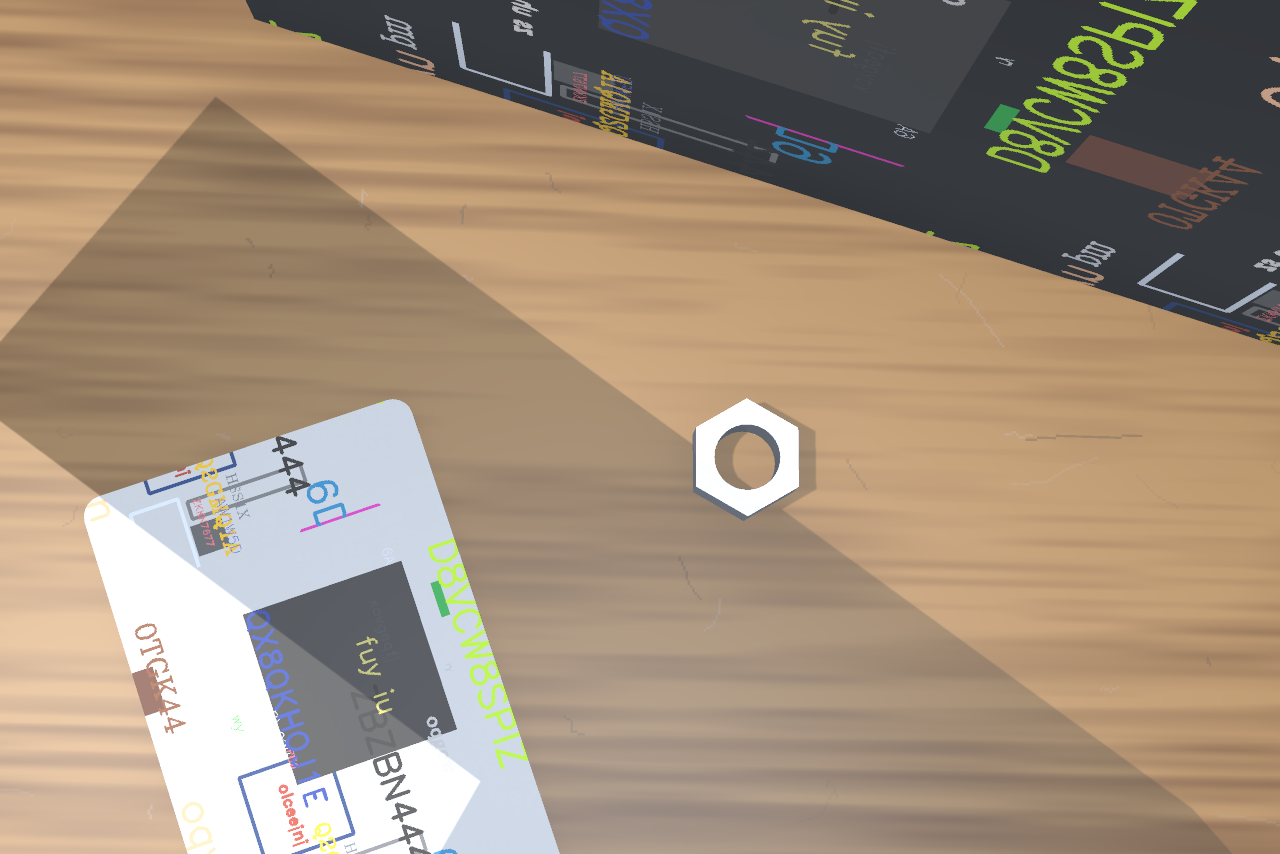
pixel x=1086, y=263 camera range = 30.8 centimeters.
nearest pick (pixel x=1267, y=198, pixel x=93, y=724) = Pixel x=1267, y=198.
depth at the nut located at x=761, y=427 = 30.6 centimeters.
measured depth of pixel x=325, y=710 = 30.6 centimeters.
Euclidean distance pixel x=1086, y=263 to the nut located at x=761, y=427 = 5.7 centimeters.
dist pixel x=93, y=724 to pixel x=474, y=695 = 5.9 centimeters.
